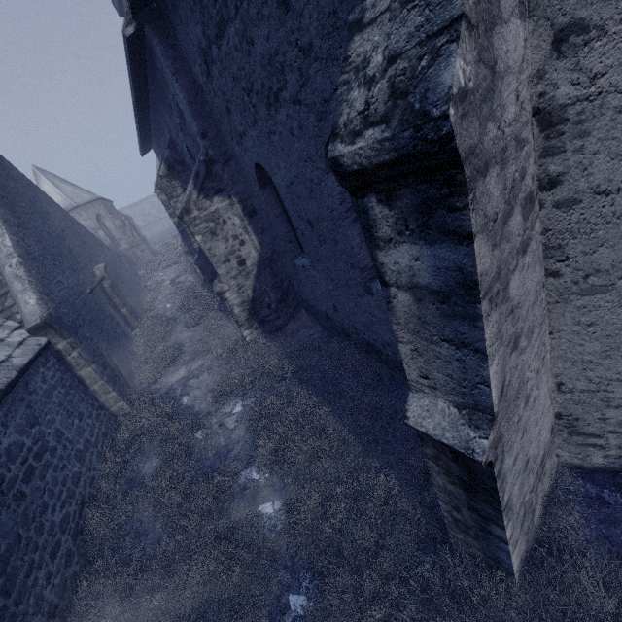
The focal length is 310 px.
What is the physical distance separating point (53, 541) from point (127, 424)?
304cm

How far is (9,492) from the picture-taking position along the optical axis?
4297mm

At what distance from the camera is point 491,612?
8.52 feet

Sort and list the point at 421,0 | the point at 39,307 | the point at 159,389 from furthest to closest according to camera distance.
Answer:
1. the point at 159,389
2. the point at 39,307
3. the point at 421,0

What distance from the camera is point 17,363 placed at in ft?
18.7

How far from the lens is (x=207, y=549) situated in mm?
4078

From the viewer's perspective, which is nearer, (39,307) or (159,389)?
(39,307)

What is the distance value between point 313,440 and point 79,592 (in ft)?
12.6

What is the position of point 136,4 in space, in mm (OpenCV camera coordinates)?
(-3033, -5330, 5406)

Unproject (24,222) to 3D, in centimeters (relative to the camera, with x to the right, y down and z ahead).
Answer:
(-881, -274, 957)

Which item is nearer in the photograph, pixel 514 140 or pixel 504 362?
pixel 514 140

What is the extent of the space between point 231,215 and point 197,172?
1124 millimetres

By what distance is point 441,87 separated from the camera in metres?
1.21

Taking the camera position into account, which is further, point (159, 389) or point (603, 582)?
point (159, 389)

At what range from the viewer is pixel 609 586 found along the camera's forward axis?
8.58 feet

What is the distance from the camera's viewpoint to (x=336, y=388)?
5.52m

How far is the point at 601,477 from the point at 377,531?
2498 mm

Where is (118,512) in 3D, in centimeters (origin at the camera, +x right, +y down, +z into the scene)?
(-331, 347, 534)

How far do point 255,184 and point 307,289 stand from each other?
8.32ft

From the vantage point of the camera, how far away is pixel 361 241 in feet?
14.2

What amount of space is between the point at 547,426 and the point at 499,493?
127 centimetres

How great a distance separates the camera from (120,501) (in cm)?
530

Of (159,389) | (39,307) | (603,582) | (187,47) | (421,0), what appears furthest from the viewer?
(159,389)
